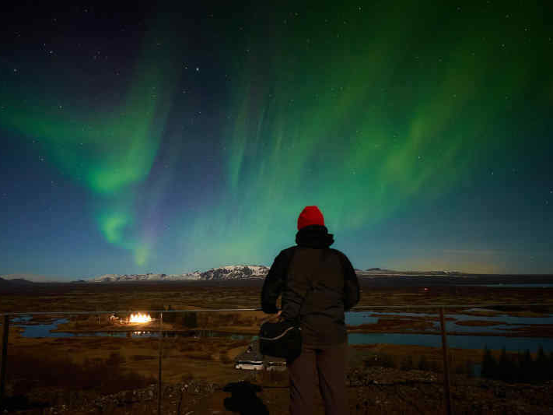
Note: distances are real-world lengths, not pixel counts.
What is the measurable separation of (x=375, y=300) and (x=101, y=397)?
7085 centimetres

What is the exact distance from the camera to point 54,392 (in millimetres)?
8220

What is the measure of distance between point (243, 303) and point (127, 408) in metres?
63.0

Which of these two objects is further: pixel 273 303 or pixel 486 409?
pixel 486 409

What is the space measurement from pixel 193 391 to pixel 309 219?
532cm

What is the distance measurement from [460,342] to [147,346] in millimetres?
29779

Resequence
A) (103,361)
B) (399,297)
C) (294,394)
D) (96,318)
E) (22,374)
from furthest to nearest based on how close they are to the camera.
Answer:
(399,297) → (96,318) → (103,361) → (22,374) → (294,394)

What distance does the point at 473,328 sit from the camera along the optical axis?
3984cm

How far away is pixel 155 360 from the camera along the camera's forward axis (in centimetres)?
2322

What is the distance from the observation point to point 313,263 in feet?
7.30

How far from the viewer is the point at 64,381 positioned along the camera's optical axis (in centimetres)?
1428

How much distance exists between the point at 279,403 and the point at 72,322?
5334cm

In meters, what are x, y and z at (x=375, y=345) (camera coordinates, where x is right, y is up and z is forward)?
(8.69, -12.22, 28.17)

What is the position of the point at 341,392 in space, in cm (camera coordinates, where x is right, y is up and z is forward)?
(45, -128, 221)

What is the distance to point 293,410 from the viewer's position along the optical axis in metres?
2.13

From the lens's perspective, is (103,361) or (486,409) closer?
(486,409)

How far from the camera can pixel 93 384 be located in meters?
14.1

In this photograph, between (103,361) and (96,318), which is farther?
(96,318)

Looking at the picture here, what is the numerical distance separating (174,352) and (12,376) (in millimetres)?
14709

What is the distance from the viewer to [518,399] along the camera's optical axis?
5.26m

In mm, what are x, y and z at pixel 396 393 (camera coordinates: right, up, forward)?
(1962, -3064, 5242)

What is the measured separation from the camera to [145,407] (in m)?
4.86

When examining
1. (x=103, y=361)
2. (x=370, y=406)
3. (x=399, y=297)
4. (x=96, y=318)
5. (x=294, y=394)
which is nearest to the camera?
(x=294, y=394)
